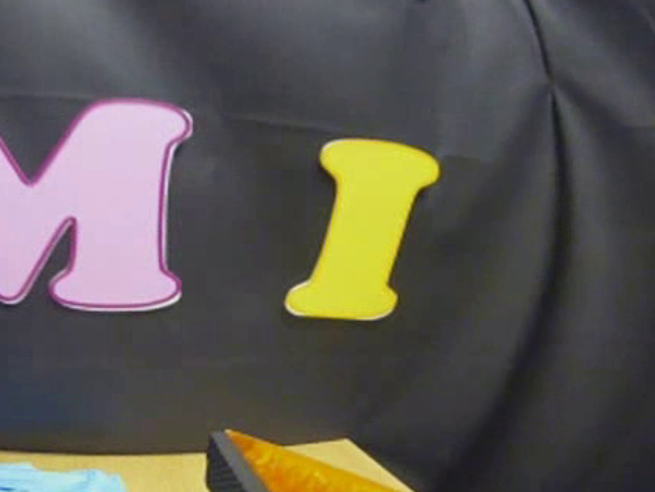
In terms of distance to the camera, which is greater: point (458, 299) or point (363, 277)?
point (458, 299)
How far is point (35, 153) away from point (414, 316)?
61.1 cm
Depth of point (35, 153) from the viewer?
40.5 cm
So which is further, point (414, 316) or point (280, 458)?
point (414, 316)
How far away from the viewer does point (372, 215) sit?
64.6 cm
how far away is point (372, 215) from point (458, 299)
27.4 cm
